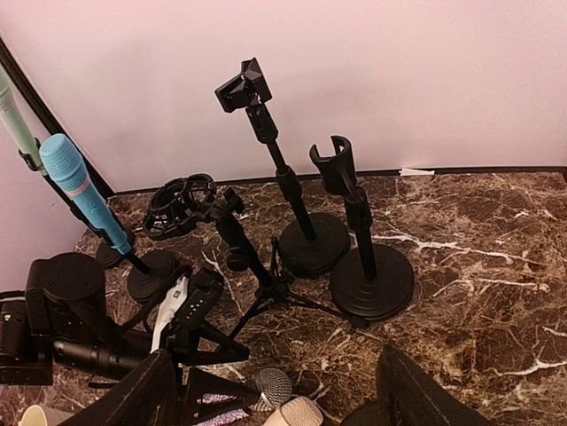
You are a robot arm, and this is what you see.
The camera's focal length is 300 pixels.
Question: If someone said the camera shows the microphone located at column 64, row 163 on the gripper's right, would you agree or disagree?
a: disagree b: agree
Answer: a

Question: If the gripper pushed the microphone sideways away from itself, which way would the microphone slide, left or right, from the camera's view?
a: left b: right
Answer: a

